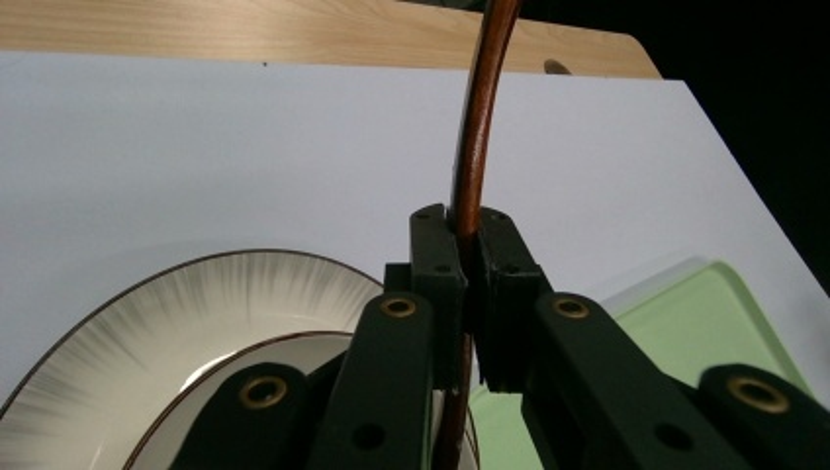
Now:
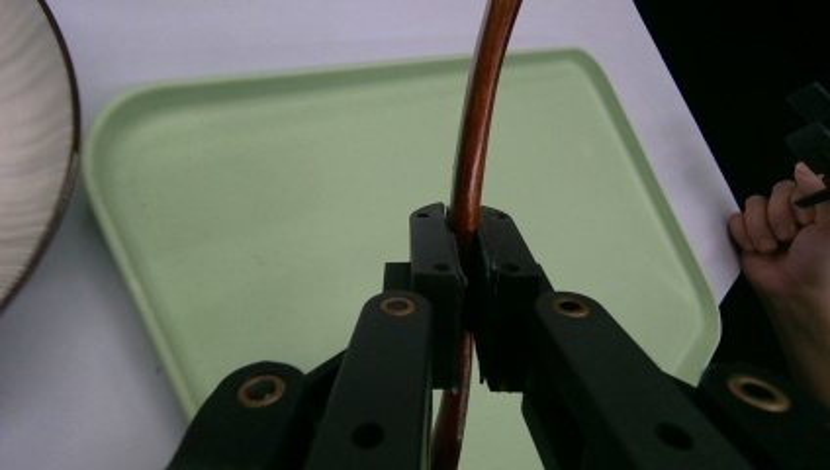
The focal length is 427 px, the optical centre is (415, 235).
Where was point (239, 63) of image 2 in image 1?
hidden
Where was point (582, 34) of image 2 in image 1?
[711, 236]
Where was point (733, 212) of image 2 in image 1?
out of view
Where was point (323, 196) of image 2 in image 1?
hidden
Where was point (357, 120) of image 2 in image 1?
hidden
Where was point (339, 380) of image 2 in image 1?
on the gripper
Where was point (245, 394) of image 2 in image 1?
on the gripper
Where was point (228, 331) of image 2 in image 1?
out of view
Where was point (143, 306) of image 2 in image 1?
out of view
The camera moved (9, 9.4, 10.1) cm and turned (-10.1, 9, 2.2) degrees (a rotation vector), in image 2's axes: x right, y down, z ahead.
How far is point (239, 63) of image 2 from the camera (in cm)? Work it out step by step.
Same point in image 1: hidden, so can't triangulate
Depth ≈ 18.5 cm
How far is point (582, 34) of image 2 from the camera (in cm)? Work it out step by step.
Same point in image 1: (711, 236)
Lens distortion: small
Without the rotation = (711, 236) rotated by (10.1, -9, -2.2) degrees = (623, 154)
Shift in y = 154 - 34 = 120 px
Pixels from centre = 154 - 235 = -81 px
Depth = (focal length · move down - pixels from centre · move ahead) / shift = (427 · 9.4 - (-81) · 10.1) / 120 = (4013.8 - (-818.1)) / 120 = 4831.9 / 120 = 40.3 cm
